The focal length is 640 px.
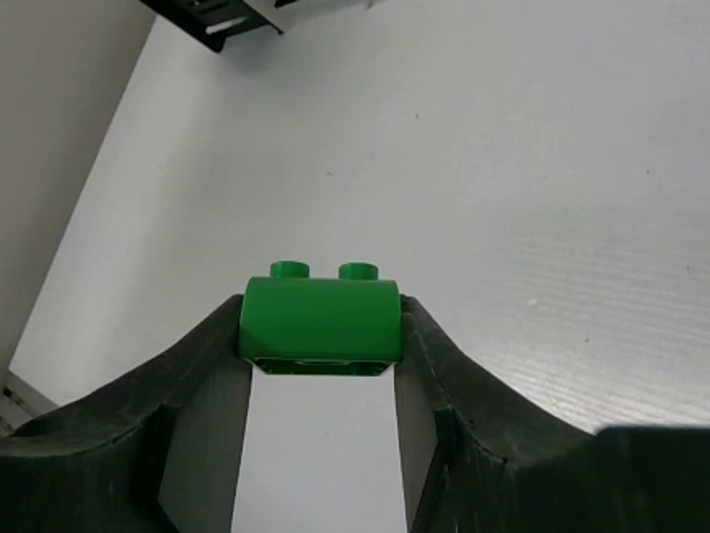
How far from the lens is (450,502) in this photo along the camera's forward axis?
0.220 ft

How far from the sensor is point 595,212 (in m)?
0.301

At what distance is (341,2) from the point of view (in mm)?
511

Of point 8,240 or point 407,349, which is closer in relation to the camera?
point 407,349

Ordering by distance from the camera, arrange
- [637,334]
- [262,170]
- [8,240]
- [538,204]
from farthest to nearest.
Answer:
[8,240], [262,170], [538,204], [637,334]

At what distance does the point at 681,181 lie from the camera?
0.278m

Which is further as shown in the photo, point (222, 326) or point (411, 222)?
point (411, 222)

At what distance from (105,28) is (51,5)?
6.8 cm

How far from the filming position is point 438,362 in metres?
0.102

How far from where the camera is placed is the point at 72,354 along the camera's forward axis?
2.037ft

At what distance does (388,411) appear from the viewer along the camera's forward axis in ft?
1.131

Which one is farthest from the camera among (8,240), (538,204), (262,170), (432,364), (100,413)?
(8,240)

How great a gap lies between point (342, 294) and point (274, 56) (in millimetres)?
472

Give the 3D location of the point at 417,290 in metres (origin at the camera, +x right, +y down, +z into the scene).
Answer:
(0.035, 0.013, 0.358)

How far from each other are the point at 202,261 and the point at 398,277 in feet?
0.687

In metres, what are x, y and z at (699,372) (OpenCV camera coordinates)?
(0.133, 0.041, 0.250)

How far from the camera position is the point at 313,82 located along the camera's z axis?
49.8 cm

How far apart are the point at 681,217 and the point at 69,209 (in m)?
0.718

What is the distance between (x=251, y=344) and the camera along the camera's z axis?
0.410 ft

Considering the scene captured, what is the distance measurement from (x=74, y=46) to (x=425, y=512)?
83.4 cm

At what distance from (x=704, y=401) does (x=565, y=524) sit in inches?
9.44

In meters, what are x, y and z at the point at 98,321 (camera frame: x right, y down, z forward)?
(-0.244, 0.052, 0.606)

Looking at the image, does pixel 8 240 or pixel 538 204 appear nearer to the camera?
pixel 538 204
